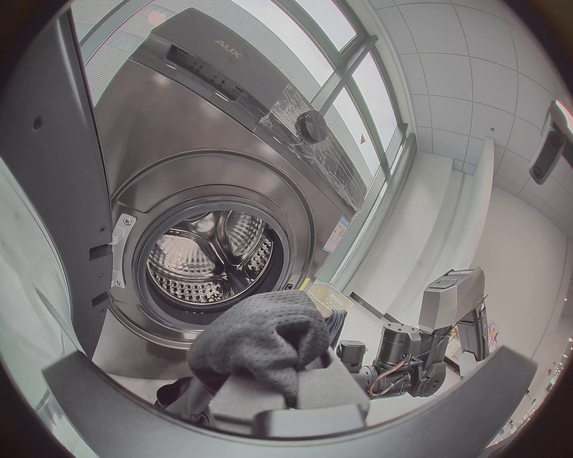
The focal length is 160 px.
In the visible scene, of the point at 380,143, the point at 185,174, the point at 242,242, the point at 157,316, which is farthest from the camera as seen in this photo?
the point at 380,143

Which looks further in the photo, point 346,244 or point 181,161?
point 346,244

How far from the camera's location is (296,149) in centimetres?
24.7

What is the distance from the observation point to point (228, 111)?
0.554ft

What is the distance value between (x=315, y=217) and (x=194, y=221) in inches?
15.18

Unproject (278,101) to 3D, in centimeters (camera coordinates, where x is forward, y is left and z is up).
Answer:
(19.3, 1.3, 19.4)

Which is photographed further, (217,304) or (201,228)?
(201,228)

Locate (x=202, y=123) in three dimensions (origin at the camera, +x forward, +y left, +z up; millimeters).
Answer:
(161, 109, 136)

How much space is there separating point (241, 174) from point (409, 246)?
2.548 meters

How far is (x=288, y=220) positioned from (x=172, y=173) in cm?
22.4

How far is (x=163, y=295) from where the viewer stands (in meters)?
0.271

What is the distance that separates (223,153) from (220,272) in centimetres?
54.0

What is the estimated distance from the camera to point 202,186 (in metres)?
0.203

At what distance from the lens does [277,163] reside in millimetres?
245

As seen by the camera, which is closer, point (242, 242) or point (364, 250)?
point (242, 242)

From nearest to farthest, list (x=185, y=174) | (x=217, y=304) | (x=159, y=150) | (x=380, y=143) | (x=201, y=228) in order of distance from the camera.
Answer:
(x=159, y=150), (x=185, y=174), (x=217, y=304), (x=201, y=228), (x=380, y=143)

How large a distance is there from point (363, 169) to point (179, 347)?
7.164ft

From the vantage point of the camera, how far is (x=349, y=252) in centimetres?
209.4

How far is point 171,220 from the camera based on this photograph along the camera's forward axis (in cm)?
18.7

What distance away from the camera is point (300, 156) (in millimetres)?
259

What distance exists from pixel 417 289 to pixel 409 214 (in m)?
1.163

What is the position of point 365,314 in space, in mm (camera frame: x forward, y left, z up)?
(1976, -1180, -1282)

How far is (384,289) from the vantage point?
1.963m
